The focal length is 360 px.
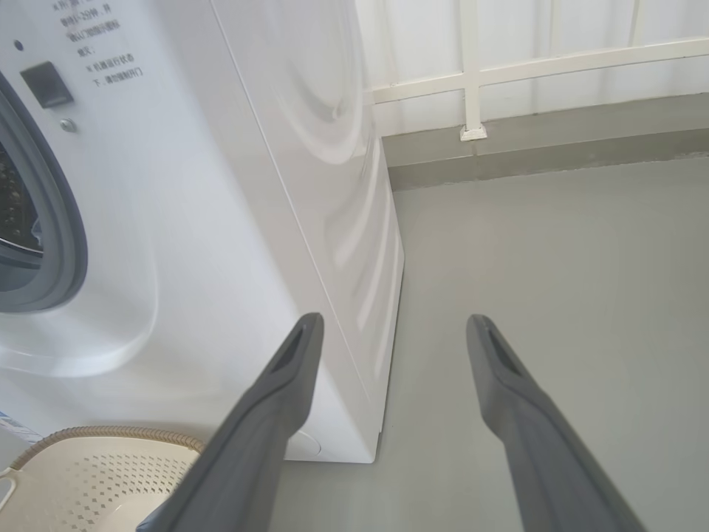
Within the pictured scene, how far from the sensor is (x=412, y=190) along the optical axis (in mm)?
1059

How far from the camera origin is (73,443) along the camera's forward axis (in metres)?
0.449

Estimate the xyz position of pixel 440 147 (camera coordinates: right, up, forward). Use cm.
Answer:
(24.5, 34.0, 105.8)

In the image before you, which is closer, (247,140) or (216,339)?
(247,140)

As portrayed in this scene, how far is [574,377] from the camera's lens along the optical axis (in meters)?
0.474

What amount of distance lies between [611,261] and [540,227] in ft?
0.563

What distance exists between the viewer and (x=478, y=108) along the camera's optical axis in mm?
1023

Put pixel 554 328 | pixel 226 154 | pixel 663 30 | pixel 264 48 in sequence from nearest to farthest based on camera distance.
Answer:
pixel 226 154
pixel 264 48
pixel 554 328
pixel 663 30

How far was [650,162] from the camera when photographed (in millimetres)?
871

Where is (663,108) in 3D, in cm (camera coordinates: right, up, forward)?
(83.7, 43.3, 93.8)

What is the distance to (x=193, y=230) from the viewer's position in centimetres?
24.4

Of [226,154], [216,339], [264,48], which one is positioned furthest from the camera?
[216,339]

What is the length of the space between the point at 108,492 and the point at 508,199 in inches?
37.74

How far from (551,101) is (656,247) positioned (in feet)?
2.036

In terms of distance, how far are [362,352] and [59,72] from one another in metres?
0.343

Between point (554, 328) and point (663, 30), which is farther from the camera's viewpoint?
point (663, 30)

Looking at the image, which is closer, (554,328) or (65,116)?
(65,116)

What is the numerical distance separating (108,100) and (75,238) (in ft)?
0.474

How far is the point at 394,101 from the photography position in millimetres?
1103

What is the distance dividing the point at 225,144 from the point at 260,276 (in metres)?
0.088

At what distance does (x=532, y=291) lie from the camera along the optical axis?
627 millimetres

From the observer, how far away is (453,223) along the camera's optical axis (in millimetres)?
865

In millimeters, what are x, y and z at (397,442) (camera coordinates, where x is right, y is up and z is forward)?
(57, -238, 470)
